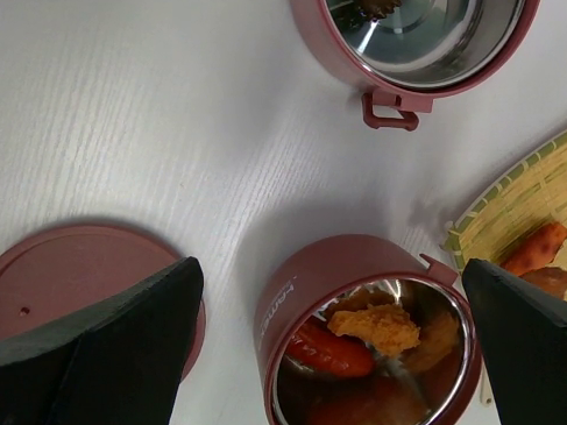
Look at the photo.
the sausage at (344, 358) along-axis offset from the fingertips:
5.8cm
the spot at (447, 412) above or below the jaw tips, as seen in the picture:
below
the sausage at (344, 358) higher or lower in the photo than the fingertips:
lower
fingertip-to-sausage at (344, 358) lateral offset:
0.3cm right
